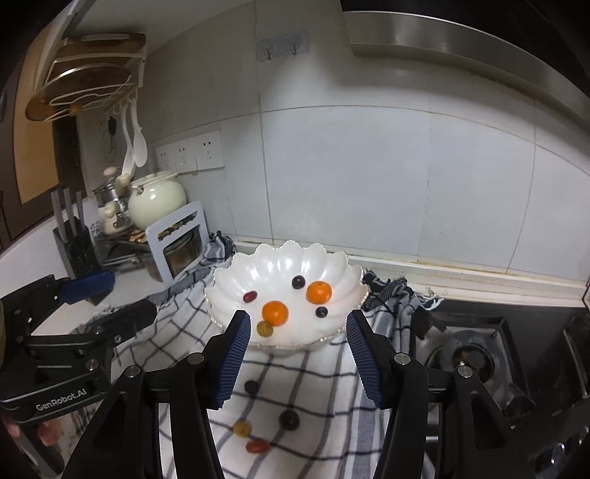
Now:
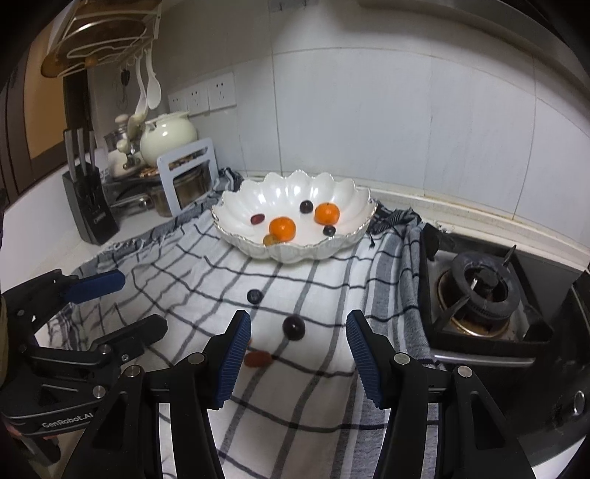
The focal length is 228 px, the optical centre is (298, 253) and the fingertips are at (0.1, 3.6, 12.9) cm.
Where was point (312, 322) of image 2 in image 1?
[306, 412]
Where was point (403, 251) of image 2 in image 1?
[394, 334]
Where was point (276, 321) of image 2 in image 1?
[273, 410]
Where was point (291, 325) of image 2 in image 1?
[287, 420]
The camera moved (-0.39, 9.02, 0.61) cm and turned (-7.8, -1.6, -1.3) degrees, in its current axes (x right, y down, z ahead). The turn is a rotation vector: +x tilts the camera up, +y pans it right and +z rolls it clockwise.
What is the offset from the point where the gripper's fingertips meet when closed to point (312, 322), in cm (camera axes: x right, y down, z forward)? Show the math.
Match in image 1: (306, 412)
Lens distortion: too large to triangulate
Estimated depth ~ 26.4 cm
Right of the camera ~ 1.7 cm
Down from the camera ~ 8.2 cm
From the fingertips = (right, down, depth) - fingertips = (1.7, 8.2, 26.4) - (0.1, 3.6, 12.9) = (1.6, 4.6, 13.5) cm
Between the fingers? no
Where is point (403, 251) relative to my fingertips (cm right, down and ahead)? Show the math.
Match in image 1: (394, 334)
Lens distortion: too large to triangulate
Estimated depth ~ 31.0 cm
Right of the camera ~ 15.5 cm
Down from the camera ~ -0.3 cm
From the fingertips = (right, down, depth) - fingertips = (15.5, -0.3, 31.0) - (0.1, 3.6, 12.9) = (15.4, -3.9, 18.1) cm
Between the fingers? no
